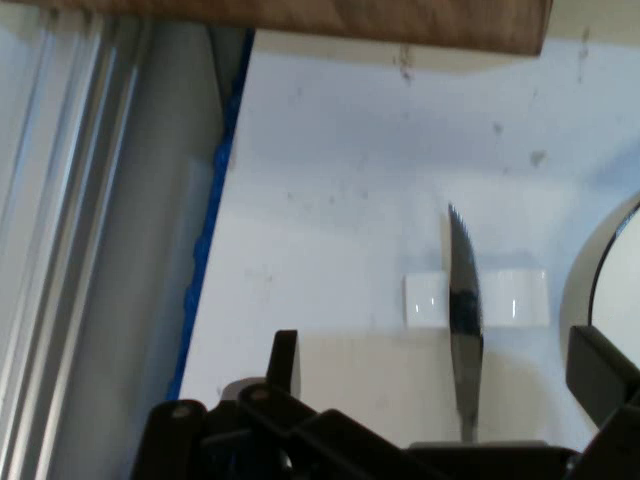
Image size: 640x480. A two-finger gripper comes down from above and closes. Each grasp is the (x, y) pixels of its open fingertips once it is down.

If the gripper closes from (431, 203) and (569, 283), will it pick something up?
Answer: No

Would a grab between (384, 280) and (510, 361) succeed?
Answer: Yes

